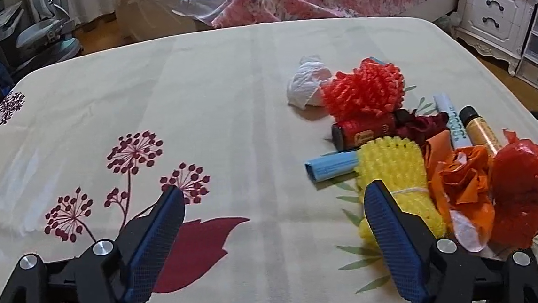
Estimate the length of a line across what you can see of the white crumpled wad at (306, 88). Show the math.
Physical span ~ 5.3 cm
Endpoints: (300, 109), (317, 57)
Span in the image = sqrt((317 - 300)**2 + (109 - 57)**2) = 55 px
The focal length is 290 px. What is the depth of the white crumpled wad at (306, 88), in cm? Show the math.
Depth = focal length * physical span / span in the image = 290 * 5.3 / 55 = 27.9 cm
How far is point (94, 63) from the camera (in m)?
0.381
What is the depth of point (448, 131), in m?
0.211
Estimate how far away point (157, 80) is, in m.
0.327
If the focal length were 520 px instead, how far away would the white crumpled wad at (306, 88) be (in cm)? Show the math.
Depth = focal length * physical span / span in the image = 520 * 5.3 / 55 = 50.1 cm
